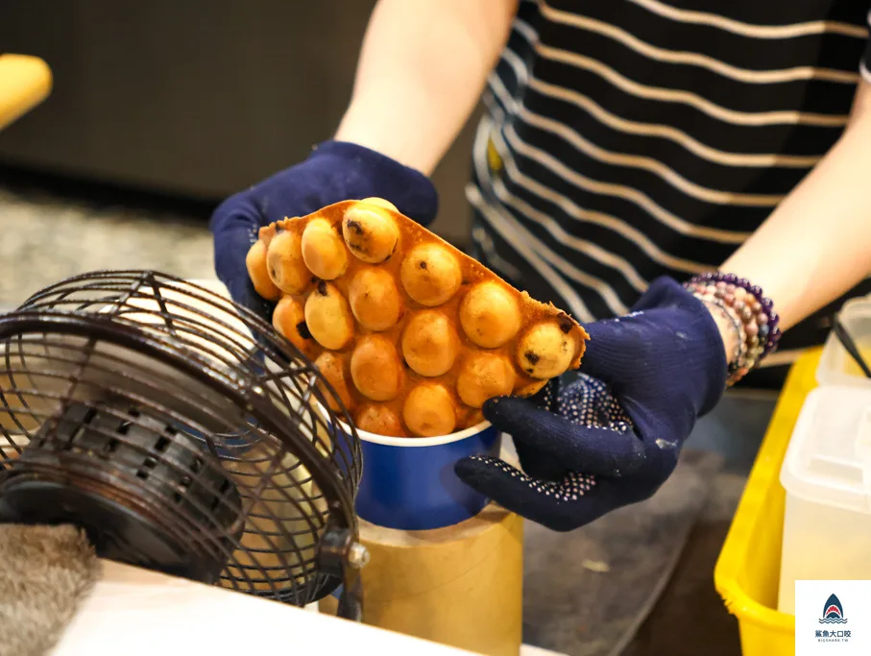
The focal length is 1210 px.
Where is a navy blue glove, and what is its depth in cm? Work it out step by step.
Pixel: (609, 415)
Opposite edges: (509, 509), (713, 319)
Span in pixels = sqrt((713 - 509)**2 + (509 - 319)**2) = 279 px
Physical span ~ 14.0 cm
Distance from the camera = focal length * physical span / span in pixels = 1210 * 14.0 / 279 = 60.7 cm
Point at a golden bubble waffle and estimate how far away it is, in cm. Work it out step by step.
Pixel: (405, 320)
Opposite edges: (250, 251), (546, 380)
Span in pixels = sqrt((546 - 250)**2 + (380 - 251)**2) = 323 px
Physical span ~ 15.1 cm
Distance from the camera = focal length * physical span / span in pixels = 1210 * 15.1 / 323 = 56.6 cm
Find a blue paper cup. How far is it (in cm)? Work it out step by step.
Pixel: (421, 477)
Opposite edges: (357, 498), (497, 454)
Span in pixels = sqrt((497 - 357)**2 + (498 - 454)**2) = 147 px
Physical span ~ 7.2 cm
Distance from the camera = focal length * physical span / span in pixels = 1210 * 7.2 / 147 = 59.3 cm
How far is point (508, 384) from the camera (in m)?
0.573
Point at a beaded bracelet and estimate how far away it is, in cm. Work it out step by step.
Pixel: (741, 317)
Opposite edges: (716, 272), (762, 359)
Span in pixels = sqrt((762 - 716)**2 + (359 - 272)**2) = 98 px
Physical span ~ 5.3 cm
Distance from the camera = focal length * physical span / span in pixels = 1210 * 5.3 / 98 = 65.4 cm
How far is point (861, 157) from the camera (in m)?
0.670
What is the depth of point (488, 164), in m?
0.945
